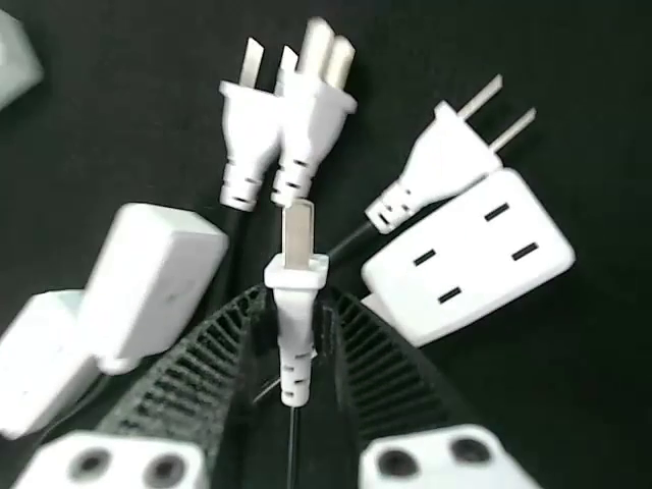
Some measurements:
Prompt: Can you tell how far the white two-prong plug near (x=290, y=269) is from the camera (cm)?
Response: 12.4 centimetres

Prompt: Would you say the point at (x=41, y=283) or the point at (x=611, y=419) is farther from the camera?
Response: The point at (x=41, y=283)

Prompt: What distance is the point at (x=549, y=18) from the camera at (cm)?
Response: 12.6 centimetres

